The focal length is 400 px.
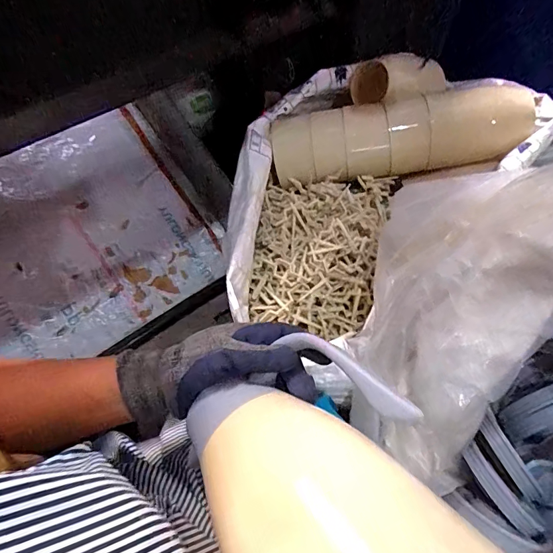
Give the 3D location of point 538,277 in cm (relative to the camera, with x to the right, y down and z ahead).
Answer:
(35.1, 0.1, 53.8)

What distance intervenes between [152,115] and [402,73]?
61.4 cm

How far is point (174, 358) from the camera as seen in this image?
0.343 m

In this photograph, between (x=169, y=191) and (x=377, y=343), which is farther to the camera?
(x=169, y=191)

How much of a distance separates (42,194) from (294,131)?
59.7 cm

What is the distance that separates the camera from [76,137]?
1.006 meters

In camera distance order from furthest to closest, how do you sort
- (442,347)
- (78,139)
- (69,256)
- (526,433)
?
1. (78,139)
2. (69,256)
3. (526,433)
4. (442,347)

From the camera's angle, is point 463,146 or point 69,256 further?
point 69,256

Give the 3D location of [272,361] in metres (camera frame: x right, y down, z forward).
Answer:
(-0.003, 0.073, 0.345)

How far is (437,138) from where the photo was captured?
2.483 feet

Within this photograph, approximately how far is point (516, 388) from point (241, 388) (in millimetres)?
543

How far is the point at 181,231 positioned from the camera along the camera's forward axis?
3.294 feet

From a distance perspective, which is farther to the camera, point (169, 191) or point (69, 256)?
point (169, 191)

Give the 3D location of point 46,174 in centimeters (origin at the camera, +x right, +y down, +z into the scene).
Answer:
(-53.3, -23.6, 93.1)

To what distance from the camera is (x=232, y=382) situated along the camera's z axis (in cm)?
34.6

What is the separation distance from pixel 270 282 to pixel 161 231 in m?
0.414

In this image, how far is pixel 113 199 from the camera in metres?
0.973

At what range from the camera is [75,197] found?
94.1 centimetres

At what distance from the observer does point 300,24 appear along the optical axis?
78.6cm

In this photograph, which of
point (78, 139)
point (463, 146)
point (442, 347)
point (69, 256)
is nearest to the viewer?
point (442, 347)

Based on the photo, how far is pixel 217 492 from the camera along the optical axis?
0.902 feet

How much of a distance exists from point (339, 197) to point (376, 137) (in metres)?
0.136

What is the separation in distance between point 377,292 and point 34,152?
34.87 inches
